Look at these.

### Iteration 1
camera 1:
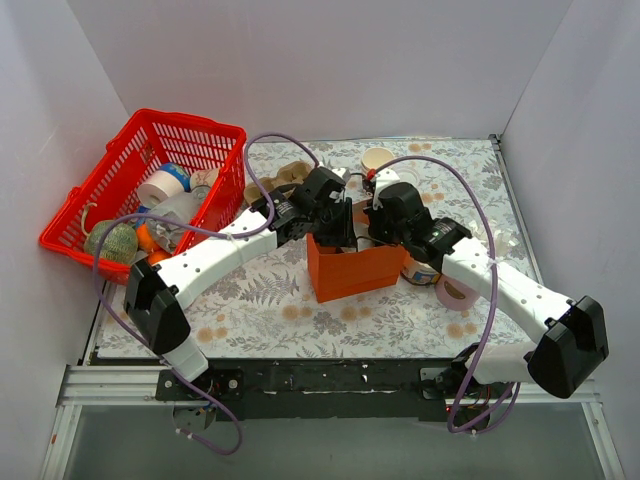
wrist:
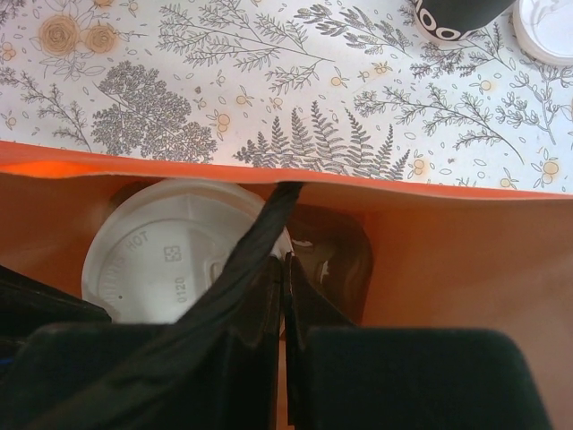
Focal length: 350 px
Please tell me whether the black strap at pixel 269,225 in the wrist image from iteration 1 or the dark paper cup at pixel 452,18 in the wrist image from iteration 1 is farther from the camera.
dark paper cup

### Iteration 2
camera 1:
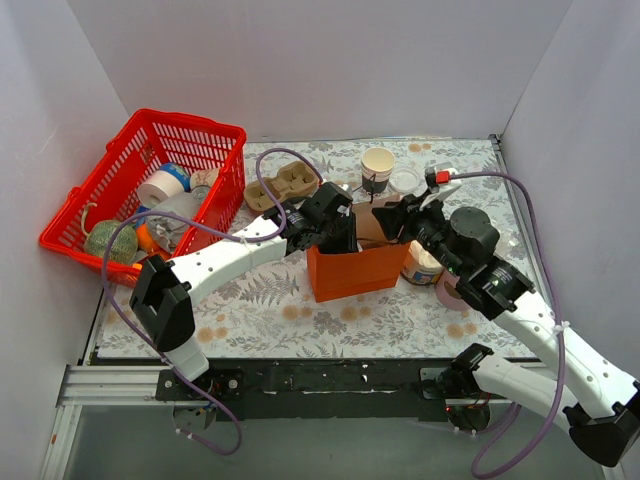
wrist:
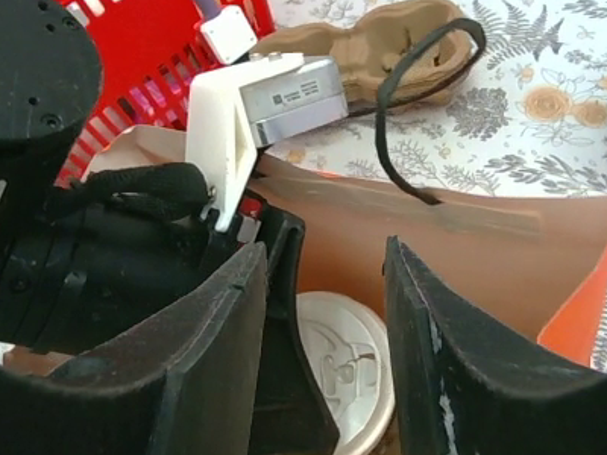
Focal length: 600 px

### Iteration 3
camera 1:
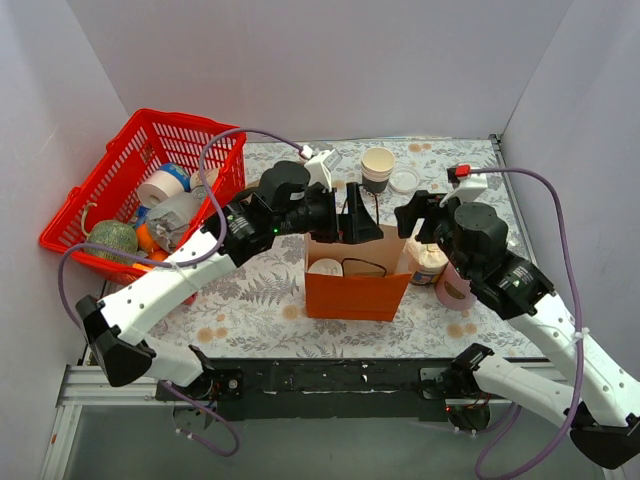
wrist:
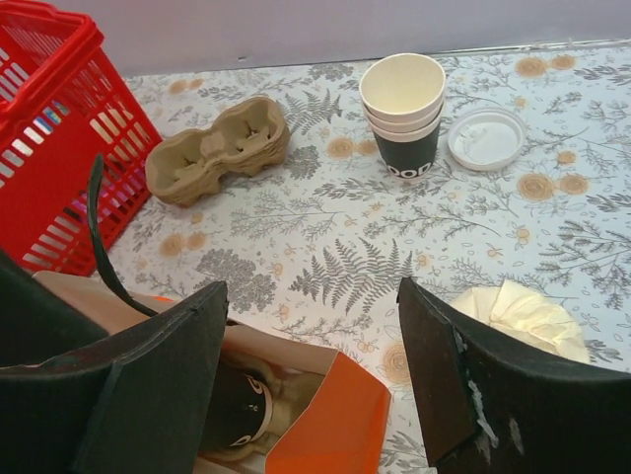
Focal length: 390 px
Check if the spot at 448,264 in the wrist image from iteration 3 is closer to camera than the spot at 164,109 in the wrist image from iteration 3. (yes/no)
yes
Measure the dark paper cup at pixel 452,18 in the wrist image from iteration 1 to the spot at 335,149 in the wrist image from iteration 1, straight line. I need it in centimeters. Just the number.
13.5
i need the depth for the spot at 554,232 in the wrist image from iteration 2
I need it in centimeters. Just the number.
19.7
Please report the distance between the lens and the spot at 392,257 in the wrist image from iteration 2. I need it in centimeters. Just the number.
13.5
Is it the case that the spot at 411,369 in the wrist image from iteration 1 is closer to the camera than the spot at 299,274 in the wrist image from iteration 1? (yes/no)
yes
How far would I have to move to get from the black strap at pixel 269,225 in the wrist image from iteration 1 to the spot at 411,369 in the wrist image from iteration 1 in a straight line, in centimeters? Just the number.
10.0
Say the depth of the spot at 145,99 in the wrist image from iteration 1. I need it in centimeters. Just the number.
32.6
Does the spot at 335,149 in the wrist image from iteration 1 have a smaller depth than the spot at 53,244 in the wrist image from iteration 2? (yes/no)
no
